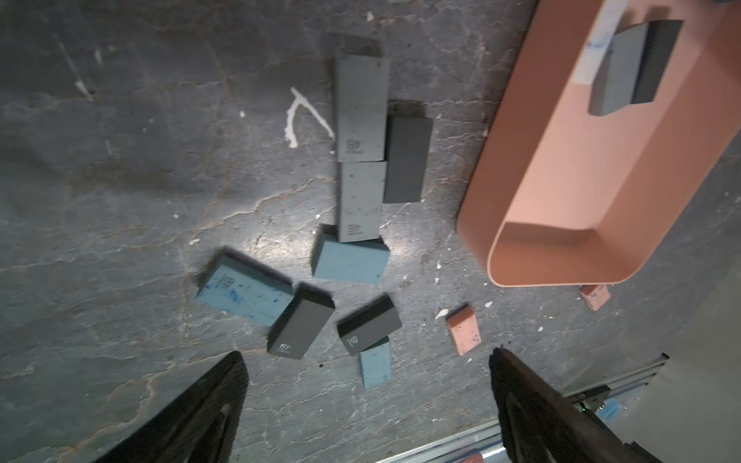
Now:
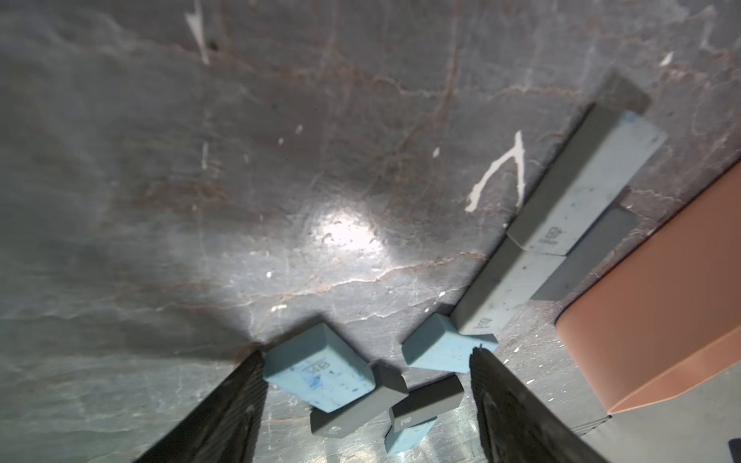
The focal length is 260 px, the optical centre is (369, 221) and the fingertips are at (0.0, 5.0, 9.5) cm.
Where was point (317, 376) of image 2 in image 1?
[233, 291]
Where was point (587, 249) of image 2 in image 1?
[401, 152]
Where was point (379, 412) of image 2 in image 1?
[319, 327]
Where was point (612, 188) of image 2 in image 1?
[376, 103]
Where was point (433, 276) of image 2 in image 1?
[299, 202]
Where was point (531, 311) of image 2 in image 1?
[419, 223]
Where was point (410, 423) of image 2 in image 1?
[361, 345]
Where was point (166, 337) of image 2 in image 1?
[130, 271]
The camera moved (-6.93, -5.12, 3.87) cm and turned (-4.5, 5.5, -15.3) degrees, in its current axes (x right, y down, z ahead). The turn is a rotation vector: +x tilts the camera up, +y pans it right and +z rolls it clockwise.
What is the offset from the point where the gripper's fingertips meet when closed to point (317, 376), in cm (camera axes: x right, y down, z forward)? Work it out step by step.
Match in image 1: (233, 291)
Lens distortion: small
Corrected for the turn = (233, 291) rotated by (4.5, -5.5, 15.3) degrees = (190, 230)
Parallax in y = 230 - 376 = -146 px
Pixels from centre = 230 - 221 = 9 px
Depth = (focal length · move down - pixels from centre · move ahead) / parallax = (260 · (-5.12) - 9 · 3.87) / (-146) = (-1331.2 - 34.83) / (-146) = -1366.03 / (-146) = 9.4 cm
Right of the camera ≈ -1.9 cm
Down from the camera ≈ 5.2 cm
From the fingertips = (right, down, depth) - fingertips = (-1.9, 5.2, 9.4) - (0.0, 5.0, 9.5) = (-1.9, 0.2, -0.1) cm
Between the fingers? yes
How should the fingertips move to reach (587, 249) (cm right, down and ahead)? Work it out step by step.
Match in image 1: (401, 152)
Lens distortion: small
Corrected for the turn = (401, 152) rotated by (4.5, -5.5, 15.3) degrees = (397, 139)
Parallax in x = 397 - 587 = -190 px
Pixels from centre = 397 - 369 = 28 px
Depth = (focal length · move right - pixels from centre · move ahead) / parallax = (260 · (-6.93) - 28 · 3.87) / (-190) = (-1801.8 - 108.36) / (-190) = -1910.16 / (-190) = 10.1 cm
Right of the camera = (x - centre x) · depth / focal length = (587 - 369) · 10.1 / 260 = 8.5 cm
Down from the camera = (y - centre y) · depth / focal length = (249 - 221) · 10.1 / 260 = 1.1 cm
From the fingertips = (right, down, depth) - fingertips = (8.5, 1.1, 10.1) - (0.0, 5.0, 9.5) = (8.5, -3.9, 0.6) cm
Between the fingers? no
